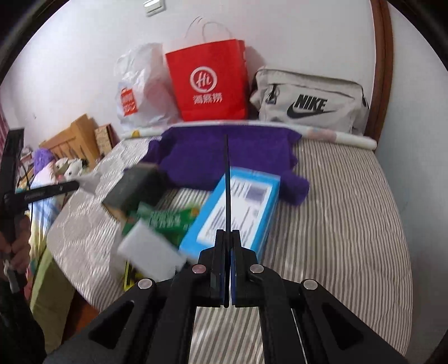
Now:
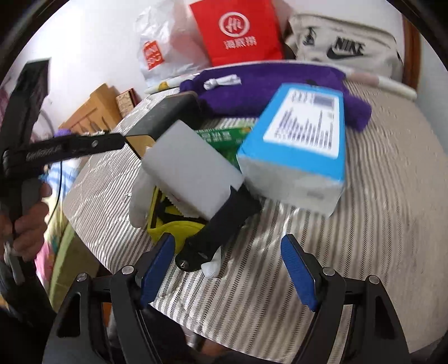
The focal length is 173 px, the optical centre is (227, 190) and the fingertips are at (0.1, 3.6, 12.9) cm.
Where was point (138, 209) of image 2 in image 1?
[116, 268]
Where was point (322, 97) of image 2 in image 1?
[256, 188]
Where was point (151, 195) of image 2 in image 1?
[125, 264]
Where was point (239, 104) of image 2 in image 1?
[194, 180]
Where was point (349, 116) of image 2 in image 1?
[289, 193]
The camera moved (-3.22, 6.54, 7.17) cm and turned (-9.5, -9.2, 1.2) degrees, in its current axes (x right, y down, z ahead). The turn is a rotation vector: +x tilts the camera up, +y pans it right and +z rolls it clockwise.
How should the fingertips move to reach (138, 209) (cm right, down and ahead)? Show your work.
In image 1: (116, 268)
Lens distortion: too large to triangulate
Estimated depth: about 17.3 cm
Right of the camera: about -9.9 cm
Down from the camera: about 2.0 cm
Offset = (right, down, depth) - fingertips = (-9.9, 2.0, 17.3) - (0.1, 3.6, 12.9) = (-10.0, -1.6, 4.4) cm
Between the fingers? no
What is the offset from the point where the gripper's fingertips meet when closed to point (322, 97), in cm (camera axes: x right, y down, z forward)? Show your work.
In image 1: (256, 188)
Lens distortion: too large to triangulate
Estimated depth: about 16.0 cm
Right of the camera: about 11.2 cm
Down from the camera: about -11.0 cm
Offset = (right, down, depth) - fingertips = (11.2, -11.0, 16.0) - (0.1, 3.6, 12.9) = (11.1, -14.6, 3.1) cm
Between the fingers? no
